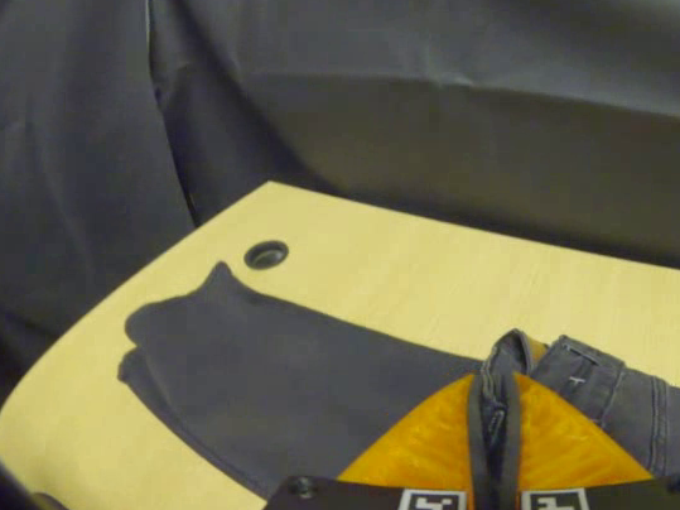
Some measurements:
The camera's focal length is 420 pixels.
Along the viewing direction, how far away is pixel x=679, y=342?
35.0 cm
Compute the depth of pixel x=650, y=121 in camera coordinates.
34.6 cm
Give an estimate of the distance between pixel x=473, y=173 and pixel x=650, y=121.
27.4 cm
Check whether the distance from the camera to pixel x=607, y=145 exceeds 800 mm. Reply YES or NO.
NO
